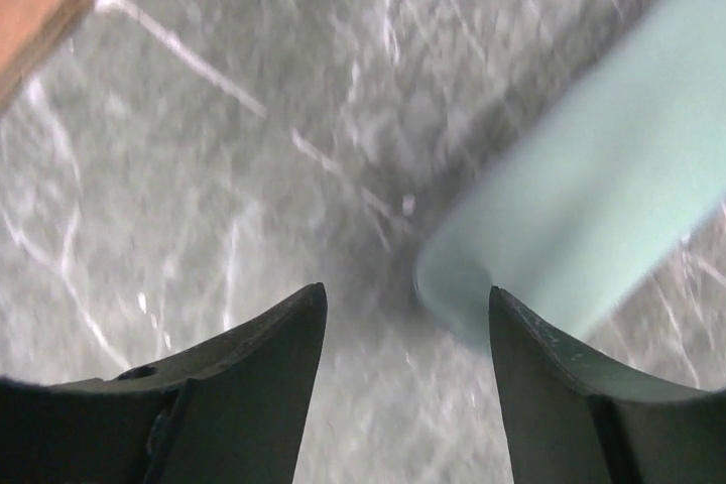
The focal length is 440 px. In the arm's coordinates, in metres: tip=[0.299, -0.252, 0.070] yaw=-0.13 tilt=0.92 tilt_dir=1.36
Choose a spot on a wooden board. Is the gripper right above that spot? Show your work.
Wooden board: pixel (34, 20)
Going straight down, the gripper lands at: (400, 285)
Error right in the picture ≈ -0.150 m
Error up in the picture ≈ 0.107 m
Picture right, in the arm's axes = (cos(yaw), sin(yaw)) = (cos(-0.13), sin(-0.13)) = (0.992, -0.130)
Picture up, in the arm's axes = (-sin(yaw), cos(yaw)) = (0.130, 0.992)
Move = error right × picture right + error up × picture up = -0.150 × (0.992, -0.130) + 0.107 × (0.130, 0.992) = (-0.135, 0.126) m
Target = tip + move = (0.299, -0.252) + (-0.135, 0.126) = (0.164, -0.126) m
Distance to move = √((-0.135)² + 0.126²) = 0.185 m
Lined up (within 0.02 m)? 0.185 ≥ 0.02, so no
